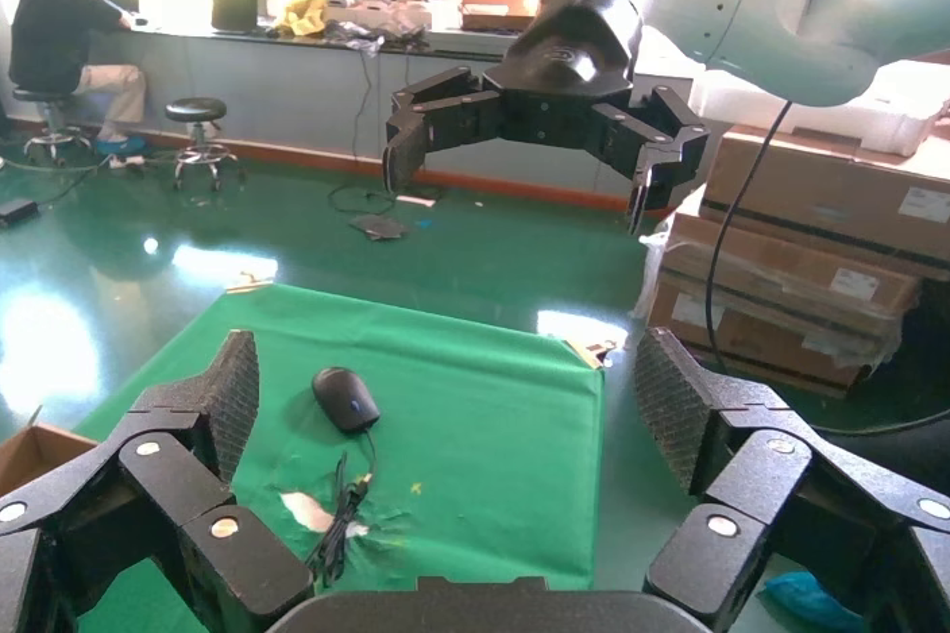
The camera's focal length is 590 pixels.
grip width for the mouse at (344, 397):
5.6 centimeters
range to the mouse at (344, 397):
69.7 centimeters
